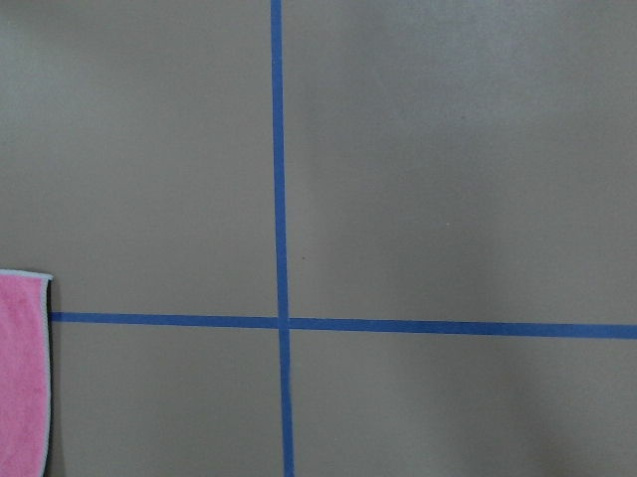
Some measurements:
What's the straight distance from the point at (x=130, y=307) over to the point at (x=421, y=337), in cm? 28.2
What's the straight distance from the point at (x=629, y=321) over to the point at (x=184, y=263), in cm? 36.7
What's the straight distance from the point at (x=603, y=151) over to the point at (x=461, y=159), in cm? 9.8
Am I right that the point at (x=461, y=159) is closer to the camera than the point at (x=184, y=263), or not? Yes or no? Yes
